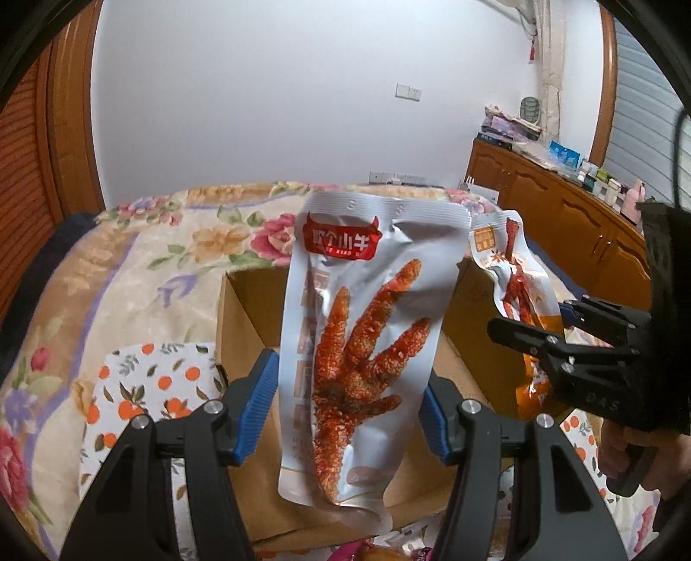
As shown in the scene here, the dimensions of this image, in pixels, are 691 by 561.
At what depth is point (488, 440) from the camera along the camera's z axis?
0.058 metres

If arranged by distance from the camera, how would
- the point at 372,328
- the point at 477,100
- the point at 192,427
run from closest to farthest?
1. the point at 192,427
2. the point at 372,328
3. the point at 477,100

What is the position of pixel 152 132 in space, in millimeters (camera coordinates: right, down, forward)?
(-1093, -882, 1030)

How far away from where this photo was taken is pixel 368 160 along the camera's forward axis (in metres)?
1.542

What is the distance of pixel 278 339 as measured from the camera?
0.313m

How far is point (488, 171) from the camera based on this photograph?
1505 mm

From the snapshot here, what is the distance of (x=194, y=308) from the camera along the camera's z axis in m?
0.393

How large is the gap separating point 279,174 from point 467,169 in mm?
1350

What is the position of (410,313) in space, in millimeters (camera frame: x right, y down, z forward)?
(23, 9, 91)

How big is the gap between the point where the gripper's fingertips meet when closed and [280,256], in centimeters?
43.3

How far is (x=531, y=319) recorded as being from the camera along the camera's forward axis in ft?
0.511

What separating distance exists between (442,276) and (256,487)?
0.599 ft

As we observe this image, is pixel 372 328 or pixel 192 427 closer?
pixel 192 427

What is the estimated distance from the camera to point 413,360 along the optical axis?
9.1 cm

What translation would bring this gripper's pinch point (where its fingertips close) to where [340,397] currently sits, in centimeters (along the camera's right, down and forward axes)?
(-0.1, 0.9, -3.3)

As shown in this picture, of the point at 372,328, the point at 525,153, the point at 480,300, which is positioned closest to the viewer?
the point at 372,328

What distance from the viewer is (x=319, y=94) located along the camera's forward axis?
1.200 meters

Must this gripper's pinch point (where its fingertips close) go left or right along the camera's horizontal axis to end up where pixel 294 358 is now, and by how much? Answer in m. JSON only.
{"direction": "left", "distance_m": 0.020}

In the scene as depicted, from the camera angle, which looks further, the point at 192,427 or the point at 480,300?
the point at 480,300

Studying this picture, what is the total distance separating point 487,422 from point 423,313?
0.044m

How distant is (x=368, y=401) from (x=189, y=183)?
5.500ft

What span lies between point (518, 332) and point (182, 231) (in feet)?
2.235

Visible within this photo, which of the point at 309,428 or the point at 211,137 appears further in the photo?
the point at 211,137

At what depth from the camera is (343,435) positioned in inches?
3.88

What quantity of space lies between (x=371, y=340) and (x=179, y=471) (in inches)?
10.32

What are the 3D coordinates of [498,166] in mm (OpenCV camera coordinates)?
(1021, -790, 1405)

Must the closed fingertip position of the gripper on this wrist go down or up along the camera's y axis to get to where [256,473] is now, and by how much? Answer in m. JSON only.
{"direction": "down", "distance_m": 0.105}
